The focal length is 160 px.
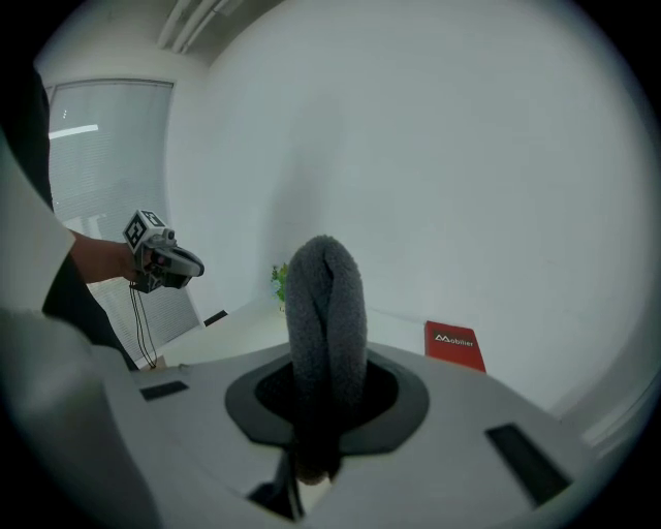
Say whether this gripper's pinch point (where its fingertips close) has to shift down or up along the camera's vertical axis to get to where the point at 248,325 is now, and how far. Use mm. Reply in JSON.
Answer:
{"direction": "down", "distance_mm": 161}

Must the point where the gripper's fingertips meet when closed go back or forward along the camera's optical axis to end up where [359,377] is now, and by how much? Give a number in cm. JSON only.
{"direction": "back", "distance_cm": 4.3}

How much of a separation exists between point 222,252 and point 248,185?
0.558 m

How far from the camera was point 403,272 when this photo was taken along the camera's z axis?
0.471 m

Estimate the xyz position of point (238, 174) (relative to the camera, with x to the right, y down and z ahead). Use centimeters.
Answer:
(-51.3, -49.2, 71.4)

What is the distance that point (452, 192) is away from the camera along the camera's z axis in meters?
0.336

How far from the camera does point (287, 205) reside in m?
0.614

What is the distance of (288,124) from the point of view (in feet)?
1.619

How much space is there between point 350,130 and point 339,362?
586 mm

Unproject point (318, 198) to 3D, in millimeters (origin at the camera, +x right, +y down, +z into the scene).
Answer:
(-47, -235, 542)

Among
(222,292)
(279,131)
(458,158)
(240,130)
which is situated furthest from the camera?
(222,292)

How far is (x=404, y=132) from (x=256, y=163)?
0.644 meters

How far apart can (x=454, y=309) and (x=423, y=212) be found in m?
0.321

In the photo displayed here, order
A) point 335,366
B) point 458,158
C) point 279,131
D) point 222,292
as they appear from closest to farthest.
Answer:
1. point 335,366
2. point 458,158
3. point 279,131
4. point 222,292

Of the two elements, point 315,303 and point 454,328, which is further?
point 454,328

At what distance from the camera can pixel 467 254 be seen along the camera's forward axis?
359 mm

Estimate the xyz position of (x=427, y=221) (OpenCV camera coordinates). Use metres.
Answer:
(0.271, -0.119, 0.394)

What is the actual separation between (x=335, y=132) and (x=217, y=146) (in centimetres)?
88.9

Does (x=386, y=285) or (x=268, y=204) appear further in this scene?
(x=268, y=204)

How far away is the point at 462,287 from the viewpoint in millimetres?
386

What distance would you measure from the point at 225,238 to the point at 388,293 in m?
1.023

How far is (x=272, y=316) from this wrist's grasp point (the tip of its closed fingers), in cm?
49.0

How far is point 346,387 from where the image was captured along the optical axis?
0.203 feet

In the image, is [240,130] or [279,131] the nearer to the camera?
[279,131]

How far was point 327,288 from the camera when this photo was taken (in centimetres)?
7.2

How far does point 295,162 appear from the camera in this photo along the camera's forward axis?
537 millimetres

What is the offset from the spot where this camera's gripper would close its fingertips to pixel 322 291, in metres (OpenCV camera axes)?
(0.003, -0.040, -0.035)
